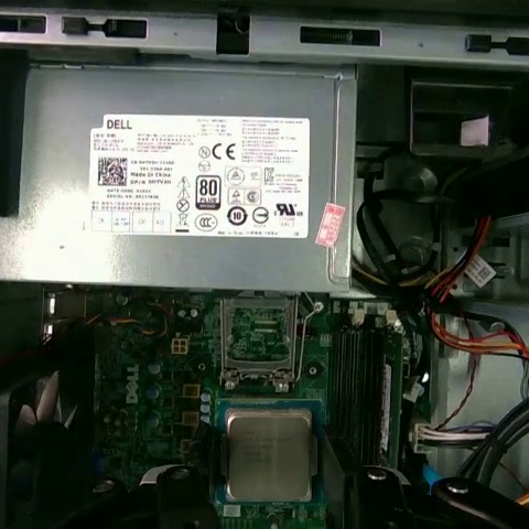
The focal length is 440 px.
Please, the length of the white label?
3.1 inches
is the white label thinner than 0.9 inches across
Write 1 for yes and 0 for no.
0
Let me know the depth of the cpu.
6.0 inches
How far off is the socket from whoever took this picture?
11.7 inches
